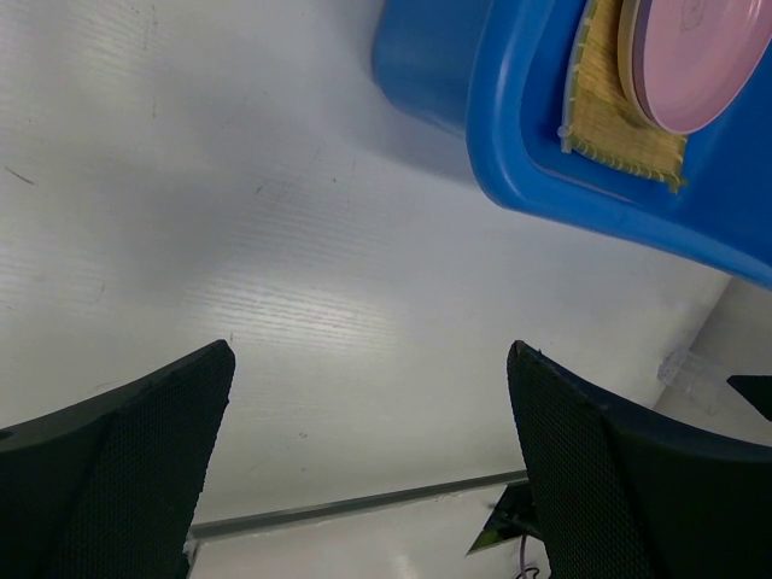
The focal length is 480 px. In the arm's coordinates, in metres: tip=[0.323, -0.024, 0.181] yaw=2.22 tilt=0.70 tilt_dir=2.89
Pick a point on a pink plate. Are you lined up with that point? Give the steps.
Pink plate: pixel (697, 48)
Where the gripper would land if lowered vertically: (218, 211)
Gap right in the picture ≈ 0.416 m
Gap up in the picture ≈ 0.090 m
Picture right, in the arm's axes = (cos(yaw), sin(yaw)) = (cos(2.22), sin(2.22)) = (-0.605, 0.797)
Picture up, in the arm's axes = (-sin(yaw), cos(yaw)) = (-0.797, -0.605)
Move = gap right × picture right + gap up × picture up = 0.416 × (-0.605, 0.797) + 0.090 × (-0.797, -0.605) = (-0.323, 0.277) m
Goal = tip + move = (0.323, -0.024) + (-0.323, 0.277) = (0.000, 0.253) m
Length of the move = √((-0.323)² + 0.277²) = 0.426 m
Lined up (within 0.02 m)? 0.426 ≥ 0.02, so no
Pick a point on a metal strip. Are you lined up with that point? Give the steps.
Metal strip: pixel (243, 525)
Where the gripper would land if lowered vertically: (218, 211)
Gap right in the picture ≈ -0.019 m (as if seen from straight overhead; perspective puts the point's pixel right of the landing spot)
Gap up in the picture ≈ -0.273 m
Picture right, in the arm's axes = (cos(yaw), sin(yaw)) = (cos(2.22), sin(2.22)) = (-0.605, 0.797)
Picture up, in the arm's axes = (-sin(yaw), cos(yaw)) = (-0.797, -0.605)
Move = gap right × picture right + gap up × picture up = -0.019 × (-0.605, 0.797) + (-0.273) × (-0.797, -0.605) = (0.229, 0.150) m
Goal = tip + move = (0.323, -0.024) + (0.229, 0.150) = (0.552, 0.126) m
Length of the move = √(0.229² + 0.150²) = 0.274 m
Lined up (within 0.02 m)? 0.274 ≥ 0.02, so no
